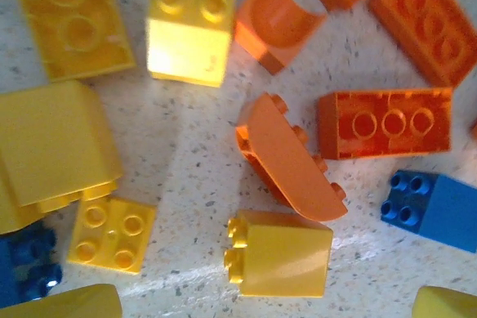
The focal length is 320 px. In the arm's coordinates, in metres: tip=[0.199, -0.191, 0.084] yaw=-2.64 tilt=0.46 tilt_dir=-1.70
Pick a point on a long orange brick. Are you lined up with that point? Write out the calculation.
Long orange brick: at (384, 123)
Going straight down, the gripper lands at: (236, 253)
Gap right in the picture ~ 0.073 m
Gap up in the picture ~ 0.057 m
Picture right, in the arm's axes = (cos(yaw), sin(yaw)) = (cos(-2.64), sin(-2.64)) = (-0.877, -0.481)
Picture up, in the arm's axes = (-sin(yaw), cos(yaw)) = (0.481, -0.877)
Move = gap right * picture right + gap up * picture up = 0.073 * (-0.877, -0.481) + 0.057 * (0.481, -0.877) = (-0.037, -0.085) m
Goal = tip + move = (0.199, -0.191) + (-0.037, -0.085) = (0.162, -0.276) m
Distance to move = sqrt((-0.037)**2 + (-0.085)**2) = 0.093 m
Lined up (within 0.02 m)? 0.093 >= 0.02, so no
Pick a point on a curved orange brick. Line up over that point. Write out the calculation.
Curved orange brick: at (286, 157)
Going straight down, the gripper lands at: (236, 253)
Gap right in the picture ~ 0.020 m
Gap up in the picture ~ 0.041 m
Picture right, in the arm's axes = (cos(yaw), sin(yaw)) = (cos(-2.64), sin(-2.64)) = (-0.877, -0.481)
Picture up, in the arm's axes = (-sin(yaw), cos(yaw)) = (0.481, -0.877)
Move = gap right * picture right + gap up * picture up = 0.020 * (-0.877, -0.481) + 0.041 * (0.481, -0.877) = (0.002, -0.046) m
Goal = tip + move = (0.199, -0.191) + (0.002, -0.046) = (0.201, -0.237) m
Distance to move = sqrt(0.002**2 + (-0.046)**2) = 0.046 m
Lined up already (within 0.02 m)? 0.046 >= 0.02, so no
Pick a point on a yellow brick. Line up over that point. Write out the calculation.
Yellow brick: at (282, 253)
Going straight down, the gripper lands at: (236, 253)
Gap right in the picture ~ 0.019 m
Gap up in the picture ~ 0.000 m
Picture right, in the arm's axes = (cos(yaw), sin(yaw)) = (cos(-2.64), sin(-2.64)) = (-0.877, -0.481)
Picture up, in the arm's axes = (-sin(yaw), cos(yaw)) = (0.481, -0.877)
Move = gap right * picture right + gap up * picture up = 0.019 * (-0.877, -0.481) + 0.000 * (0.481, -0.877) = (-0.017, -0.009) m
Goal = tip + move = (0.199, -0.191) + (-0.017, -0.009) = (0.182, -0.200) m
Distance to move = sqrt((-0.017)**2 + (-0.009)**2) = 0.019 m
Lined up already (within 0.02 m)? 0.019 < 0.02, so yes
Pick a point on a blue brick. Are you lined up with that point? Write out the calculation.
Blue brick: at (437, 211)
Going straight down, the gripper lands at: (236, 253)
Gap right in the picture ~ 0.097 m
Gap up in the picture ~ 0.015 m
Picture right, in the arm's axes = (cos(yaw), sin(yaw)) = (cos(-2.64), sin(-2.64)) = (-0.877, -0.481)
Picture up, in the arm's axes = (-sin(yaw), cos(yaw)) = (0.481, -0.877)
Move = gap right * picture right + gap up * picture up = 0.097 * (-0.877, -0.481) + 0.015 * (0.481, -0.877) = (-0.078, -0.060) m
Goal = tip + move = (0.199, -0.191) + (-0.078, -0.060) = (0.121, -0.251) m
Distance to move = sqrt((-0.078)**2 + (-0.060)**2) = 0.098 m
Lined up (within 0.02 m)? 0.098 >= 0.02, so no
